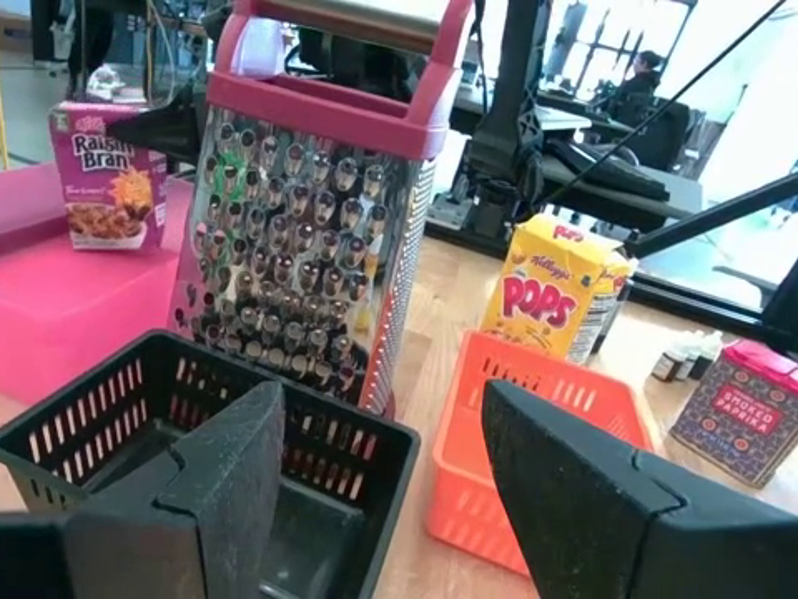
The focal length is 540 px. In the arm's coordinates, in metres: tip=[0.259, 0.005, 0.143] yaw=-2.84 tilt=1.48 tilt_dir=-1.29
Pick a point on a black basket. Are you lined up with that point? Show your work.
Black basket: at (95, 431)
Where the gripper would land if it went straight down: below the picture
Gap right in the picture ≈ -0.097 m
Gap up in the picture ≈ 0.117 m
Picture right, in the arm's axes = (cos(yaw), sin(yaw)) = (cos(-2.84), sin(-2.84)) = (-0.955, -0.297)
Picture up, in the arm's axes = (-sin(yaw), cos(yaw)) = (0.297, -0.955)
Move = gap right * picture right + gap up * picture up = -0.097 * (-0.955, -0.297) + 0.117 * (0.297, -0.955) = (0.127, -0.083) m
Goal = tip + move = (0.259, 0.005) + (0.127, -0.083) = (0.386, -0.078) m
Distance to move = sqrt(0.127^2 + (-0.083)^2) = 0.152 m
Lined up (within 0.02 m)? 0.152 >= 0.02, so no
